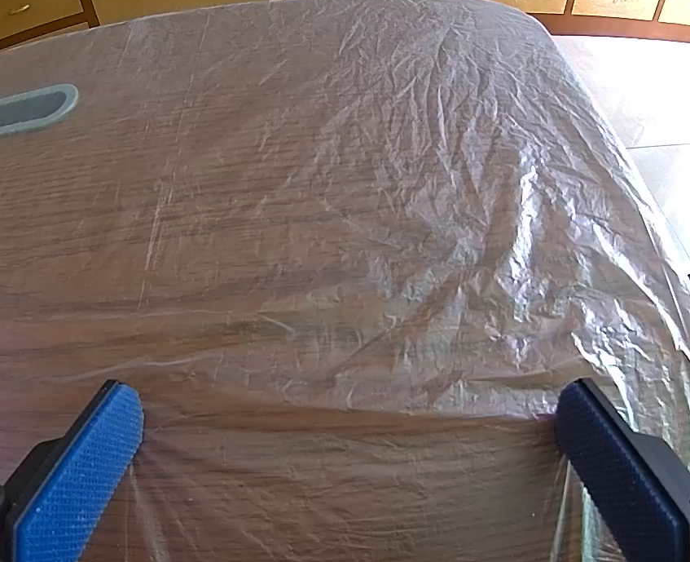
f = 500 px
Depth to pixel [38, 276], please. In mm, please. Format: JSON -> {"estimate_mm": 130}
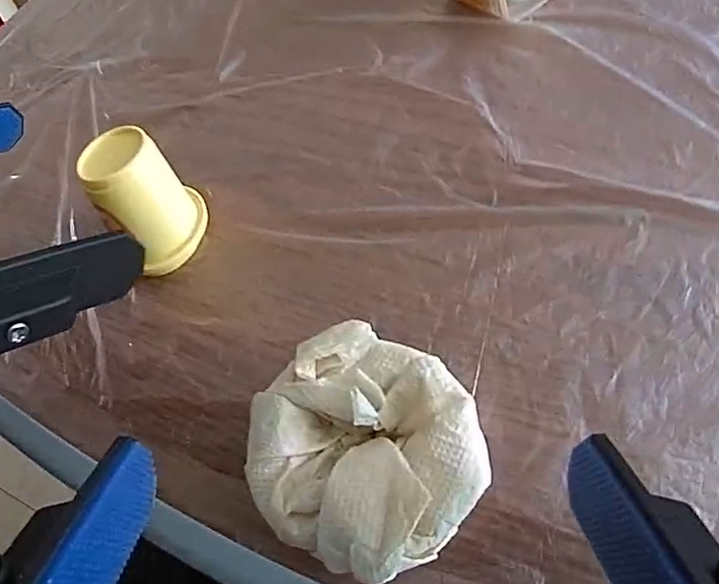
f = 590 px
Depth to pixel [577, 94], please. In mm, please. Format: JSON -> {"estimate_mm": 192}
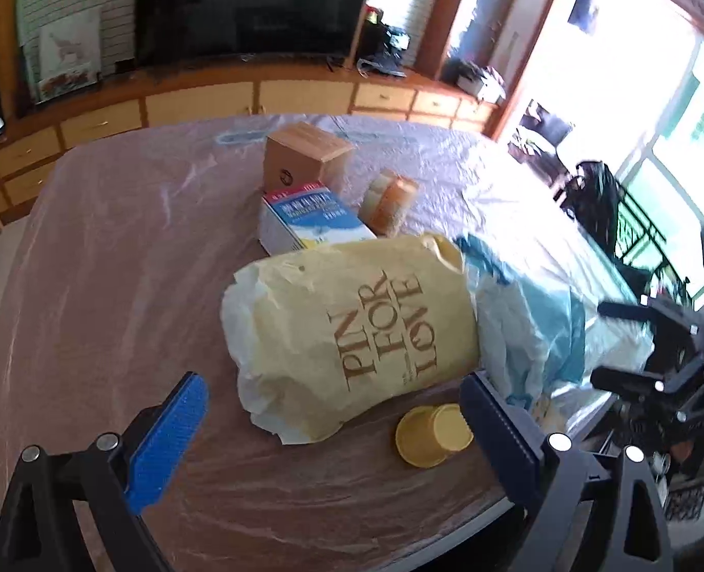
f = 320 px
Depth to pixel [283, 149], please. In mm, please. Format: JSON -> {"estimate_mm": 216}
